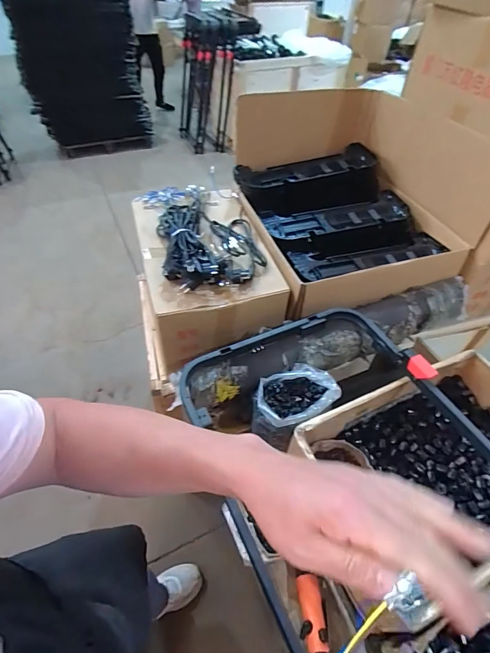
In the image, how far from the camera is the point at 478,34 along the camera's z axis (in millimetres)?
882

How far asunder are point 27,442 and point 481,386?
96.5 centimetres

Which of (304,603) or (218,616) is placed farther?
(218,616)

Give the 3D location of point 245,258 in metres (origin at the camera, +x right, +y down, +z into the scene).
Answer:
(0.002, -0.184, 0.977)

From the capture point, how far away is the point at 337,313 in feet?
3.011

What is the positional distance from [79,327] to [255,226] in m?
1.425

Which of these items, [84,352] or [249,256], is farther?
[84,352]

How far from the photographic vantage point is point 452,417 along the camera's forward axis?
775 mm

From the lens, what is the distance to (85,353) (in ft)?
6.558

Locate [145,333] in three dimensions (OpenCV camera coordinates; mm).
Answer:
(-318, 21, 1166)

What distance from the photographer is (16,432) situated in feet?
1.089

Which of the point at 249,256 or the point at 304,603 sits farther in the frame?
the point at 249,256

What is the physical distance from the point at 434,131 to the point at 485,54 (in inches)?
8.48

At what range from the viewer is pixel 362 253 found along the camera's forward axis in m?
1.076

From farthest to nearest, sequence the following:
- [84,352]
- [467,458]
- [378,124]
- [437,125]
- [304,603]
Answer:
1. [84,352]
2. [378,124]
3. [437,125]
4. [467,458]
5. [304,603]

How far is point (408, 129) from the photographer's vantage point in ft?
3.743

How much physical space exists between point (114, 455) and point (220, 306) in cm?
54.7

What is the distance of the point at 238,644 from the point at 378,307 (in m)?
1.111

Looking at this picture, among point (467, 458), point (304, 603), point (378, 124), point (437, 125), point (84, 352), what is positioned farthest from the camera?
point (84, 352)

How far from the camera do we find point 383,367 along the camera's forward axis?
1112mm

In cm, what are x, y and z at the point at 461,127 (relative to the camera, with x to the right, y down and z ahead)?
(59.5, -54.7, 99.1)

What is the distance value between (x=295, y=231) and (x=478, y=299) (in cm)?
61.6

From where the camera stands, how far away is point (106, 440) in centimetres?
37.7
